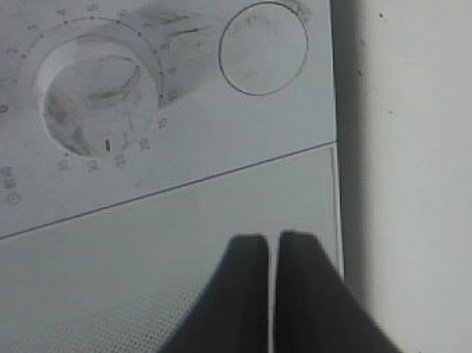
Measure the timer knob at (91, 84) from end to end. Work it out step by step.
Physical size ≈ 3.8 cm
Edge pixels: (70, 42), (123, 149)
Size in pixels = √((123 - 70)² + (149 - 42)²) = 119 px
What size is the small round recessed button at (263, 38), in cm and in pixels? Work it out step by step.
Physical size ≈ 3.5 cm
Edge pixels: (263, 3), (263, 95)
Size in pixels = 95 - 3 = 92 px
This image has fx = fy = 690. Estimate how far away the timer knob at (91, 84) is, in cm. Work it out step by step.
Distance = focal length · physical size / size in pixels = 690 · 3.8 / 119 = 22.0 cm
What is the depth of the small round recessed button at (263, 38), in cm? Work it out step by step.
Distance = focal length · physical size / size in pixels = 690 · 3.5 / 92 = 26.2 cm
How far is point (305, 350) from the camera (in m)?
0.082
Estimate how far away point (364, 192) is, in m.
0.309
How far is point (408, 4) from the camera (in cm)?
24.2
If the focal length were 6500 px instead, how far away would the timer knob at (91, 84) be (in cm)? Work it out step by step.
Distance = focal length · physical size / size in pixels = 6500 · 3.8 / 119 = 207.6 cm
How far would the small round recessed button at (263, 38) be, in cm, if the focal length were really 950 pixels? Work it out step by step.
Distance = focal length · physical size / size in pixels = 950 · 3.5 / 92 = 36.1 cm
